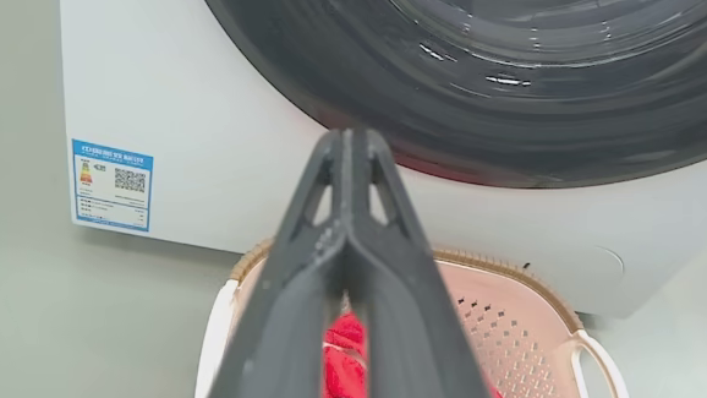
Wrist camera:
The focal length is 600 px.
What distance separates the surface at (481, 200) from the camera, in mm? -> It's roughly 578 mm from the lens.
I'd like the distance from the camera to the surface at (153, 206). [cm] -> Somewhere near 60.3 cm.
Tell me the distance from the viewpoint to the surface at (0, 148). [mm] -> That's 595 mm.
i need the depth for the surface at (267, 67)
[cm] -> About 44.9 cm from the camera.
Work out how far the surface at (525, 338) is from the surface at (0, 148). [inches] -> Roughly 21.3 in in a straight line.
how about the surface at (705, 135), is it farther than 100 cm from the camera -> Nope.
